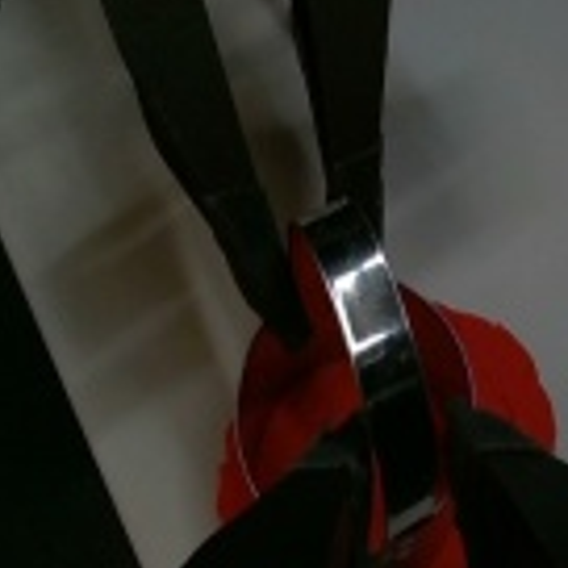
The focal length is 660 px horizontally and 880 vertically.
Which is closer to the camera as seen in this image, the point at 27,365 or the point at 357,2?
the point at 357,2

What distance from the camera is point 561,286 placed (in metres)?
0.198

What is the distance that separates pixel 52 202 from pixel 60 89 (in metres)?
0.038

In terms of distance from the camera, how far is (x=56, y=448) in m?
0.210

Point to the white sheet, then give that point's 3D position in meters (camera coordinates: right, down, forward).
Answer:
(545,127), at (0.090, -0.041, 0.221)

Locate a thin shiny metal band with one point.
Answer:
(361,286)

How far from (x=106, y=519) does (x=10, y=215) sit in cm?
9.6

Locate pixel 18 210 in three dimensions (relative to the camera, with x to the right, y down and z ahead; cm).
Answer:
(-9.3, -1.9, 24.8)

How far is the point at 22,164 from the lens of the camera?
25.5 centimetres

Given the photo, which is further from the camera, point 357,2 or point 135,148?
point 135,148

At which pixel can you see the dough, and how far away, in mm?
(515,394), 182 mm

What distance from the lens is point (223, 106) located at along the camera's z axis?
0.160 m

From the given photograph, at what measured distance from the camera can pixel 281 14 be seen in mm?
258

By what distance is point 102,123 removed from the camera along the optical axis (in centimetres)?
25.6

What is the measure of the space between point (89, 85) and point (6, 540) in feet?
0.425

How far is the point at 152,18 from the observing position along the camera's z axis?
0.156 metres

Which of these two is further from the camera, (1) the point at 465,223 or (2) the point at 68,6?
(2) the point at 68,6

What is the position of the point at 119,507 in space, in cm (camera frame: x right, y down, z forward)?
(-4.8, 5.0, 19.7)

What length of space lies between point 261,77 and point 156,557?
0.132 meters

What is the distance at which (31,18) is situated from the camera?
0.281 m
